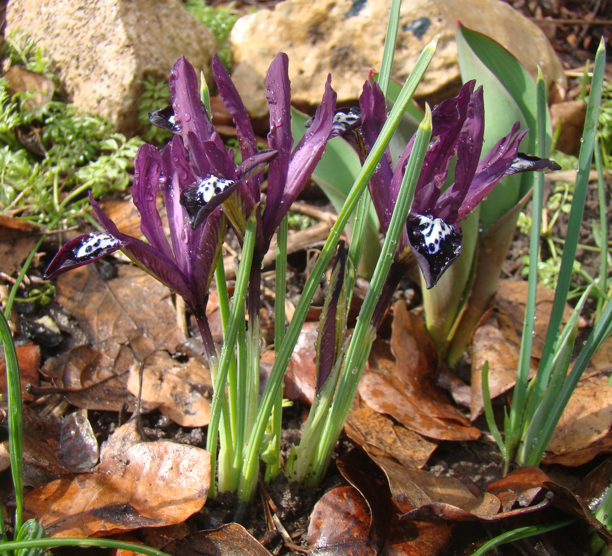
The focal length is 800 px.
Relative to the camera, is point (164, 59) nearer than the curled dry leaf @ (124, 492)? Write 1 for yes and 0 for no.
0

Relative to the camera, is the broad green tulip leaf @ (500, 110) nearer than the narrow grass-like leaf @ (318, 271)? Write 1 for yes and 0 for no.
0

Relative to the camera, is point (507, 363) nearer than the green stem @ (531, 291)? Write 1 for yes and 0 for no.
0

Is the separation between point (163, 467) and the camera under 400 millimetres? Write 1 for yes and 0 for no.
1

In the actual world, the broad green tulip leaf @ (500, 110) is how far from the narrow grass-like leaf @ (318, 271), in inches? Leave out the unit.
3.9

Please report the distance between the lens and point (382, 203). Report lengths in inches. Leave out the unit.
8.4

